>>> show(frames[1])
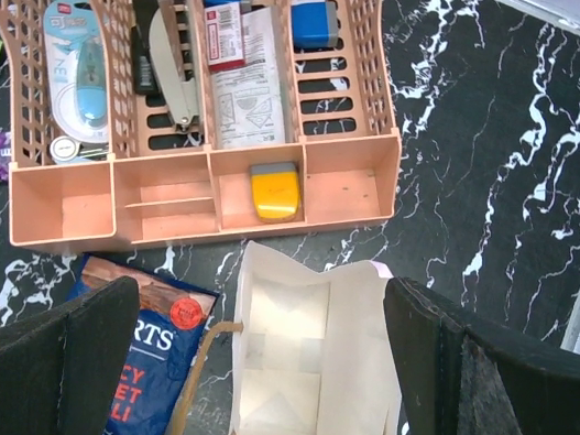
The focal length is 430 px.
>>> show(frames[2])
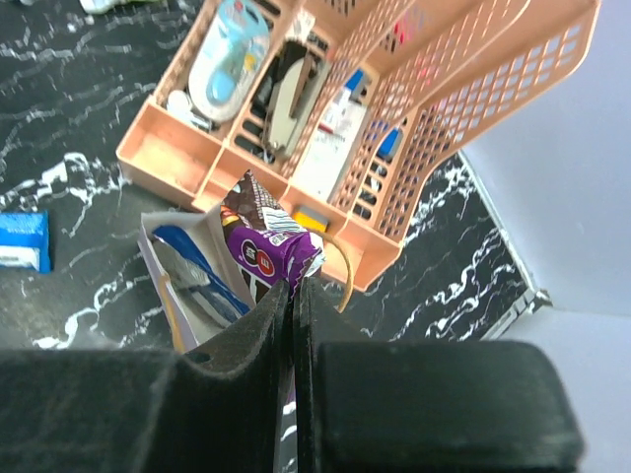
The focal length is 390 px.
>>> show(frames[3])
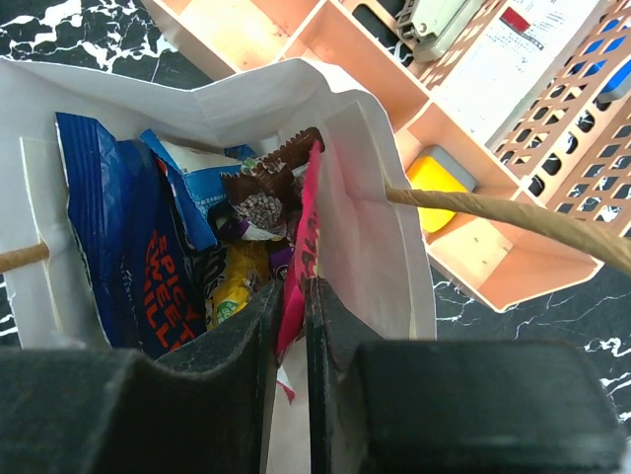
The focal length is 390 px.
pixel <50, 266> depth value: 10.4 centimeters
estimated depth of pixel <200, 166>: 19.7 centimeters
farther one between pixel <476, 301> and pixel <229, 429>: pixel <476, 301>
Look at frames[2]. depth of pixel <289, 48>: 48.9 centimeters
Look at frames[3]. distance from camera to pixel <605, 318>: 37.0 centimeters
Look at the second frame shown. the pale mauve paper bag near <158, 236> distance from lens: 27.4 centimeters
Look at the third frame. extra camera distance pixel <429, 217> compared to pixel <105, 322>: 14.8 centimeters
